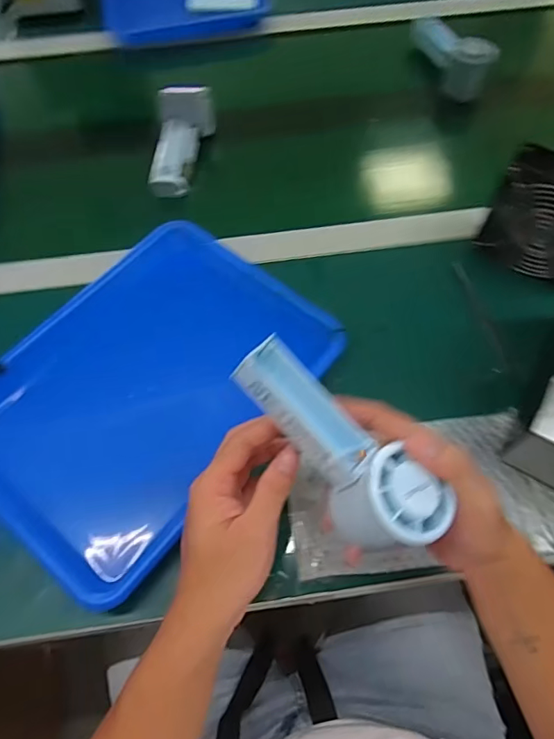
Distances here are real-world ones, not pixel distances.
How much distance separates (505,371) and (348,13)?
2.077ft

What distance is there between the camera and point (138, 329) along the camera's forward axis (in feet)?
1.755

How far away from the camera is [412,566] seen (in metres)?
0.421

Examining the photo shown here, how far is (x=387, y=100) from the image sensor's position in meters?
0.790

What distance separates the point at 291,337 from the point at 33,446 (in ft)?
0.887

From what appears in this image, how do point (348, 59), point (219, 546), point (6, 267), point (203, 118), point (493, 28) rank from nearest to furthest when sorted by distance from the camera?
point (219, 546)
point (6, 267)
point (203, 118)
point (348, 59)
point (493, 28)

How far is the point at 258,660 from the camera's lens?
57.8 cm

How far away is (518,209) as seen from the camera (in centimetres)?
54.2

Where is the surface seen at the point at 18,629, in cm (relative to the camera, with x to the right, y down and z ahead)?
(-21.5, 21.6, 42.2)

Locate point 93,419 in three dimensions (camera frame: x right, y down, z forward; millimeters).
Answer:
(-186, 51, 515)

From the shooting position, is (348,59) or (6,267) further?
(348,59)

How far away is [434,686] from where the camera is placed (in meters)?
0.503

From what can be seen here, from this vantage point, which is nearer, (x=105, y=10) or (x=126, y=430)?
(x=126, y=430)

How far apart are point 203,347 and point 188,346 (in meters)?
0.016

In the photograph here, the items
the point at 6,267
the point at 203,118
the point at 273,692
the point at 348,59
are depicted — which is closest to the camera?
the point at 273,692

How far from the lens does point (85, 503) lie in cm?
46.5

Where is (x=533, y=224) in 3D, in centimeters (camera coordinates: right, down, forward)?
(27.0, -15.2, 53.4)

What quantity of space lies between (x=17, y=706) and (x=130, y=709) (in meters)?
0.467

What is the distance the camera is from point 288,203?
88.1 cm

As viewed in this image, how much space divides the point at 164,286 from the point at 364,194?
45.5cm

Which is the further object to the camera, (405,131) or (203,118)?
(405,131)

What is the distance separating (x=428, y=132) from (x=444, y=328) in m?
0.396

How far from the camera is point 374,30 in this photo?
751 millimetres
